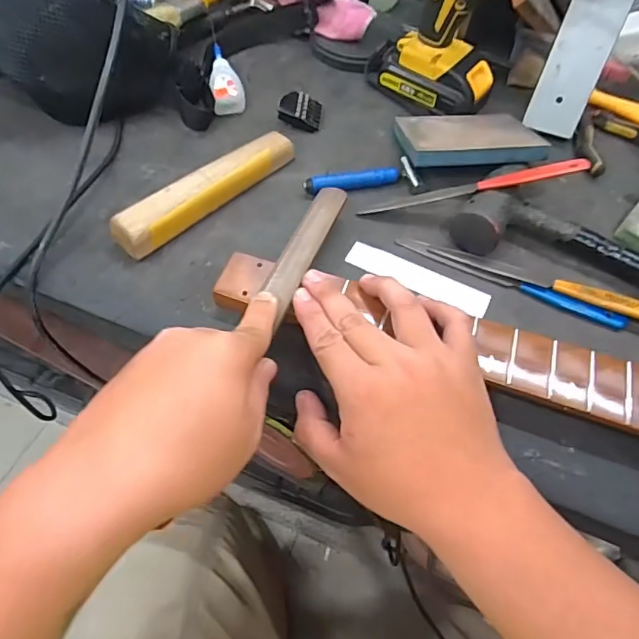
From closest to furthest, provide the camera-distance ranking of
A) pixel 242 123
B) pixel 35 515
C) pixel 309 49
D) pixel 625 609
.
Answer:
pixel 35 515 → pixel 625 609 → pixel 242 123 → pixel 309 49

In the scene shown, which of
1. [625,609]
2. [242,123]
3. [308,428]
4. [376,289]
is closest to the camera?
[625,609]

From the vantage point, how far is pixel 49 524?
20.6 centimetres

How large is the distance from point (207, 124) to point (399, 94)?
206 mm

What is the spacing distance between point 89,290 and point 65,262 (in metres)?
0.03

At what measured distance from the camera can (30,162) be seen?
467 mm

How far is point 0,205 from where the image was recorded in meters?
0.43

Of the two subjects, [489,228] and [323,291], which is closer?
[323,291]

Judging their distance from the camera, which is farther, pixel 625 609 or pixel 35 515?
pixel 625 609

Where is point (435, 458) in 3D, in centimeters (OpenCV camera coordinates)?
(6.5, 7.9, 28.3)

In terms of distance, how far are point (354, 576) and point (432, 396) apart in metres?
0.81

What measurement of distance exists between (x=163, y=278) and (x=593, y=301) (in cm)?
33.9

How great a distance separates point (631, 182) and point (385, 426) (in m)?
0.37

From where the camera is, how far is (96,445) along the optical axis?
0.23 m

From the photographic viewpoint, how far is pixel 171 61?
18.94 inches

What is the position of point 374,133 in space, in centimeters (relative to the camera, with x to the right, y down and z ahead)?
(5.6, -18.8, 50.5)

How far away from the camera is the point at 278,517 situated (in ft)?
3.29

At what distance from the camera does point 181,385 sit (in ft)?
0.79

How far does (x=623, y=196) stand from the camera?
1.536ft

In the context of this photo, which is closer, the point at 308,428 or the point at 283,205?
the point at 308,428

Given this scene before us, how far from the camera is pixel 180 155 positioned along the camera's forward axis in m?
0.48

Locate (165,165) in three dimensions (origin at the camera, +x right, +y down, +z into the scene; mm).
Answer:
(-145, -146, 472)

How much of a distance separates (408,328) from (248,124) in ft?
1.04
